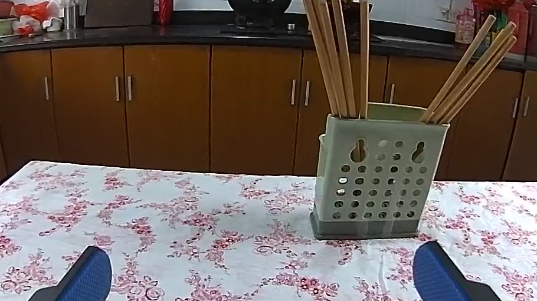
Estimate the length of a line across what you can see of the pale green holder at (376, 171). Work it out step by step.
True size ≈ 15.3 cm
Opposite edges: (371, 238), (387, 104)
Size in pixels = √((387 − 371)² + (238 − 104)²) = 135 px
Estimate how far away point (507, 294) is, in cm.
28.6
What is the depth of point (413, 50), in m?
1.456
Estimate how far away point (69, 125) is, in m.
1.525
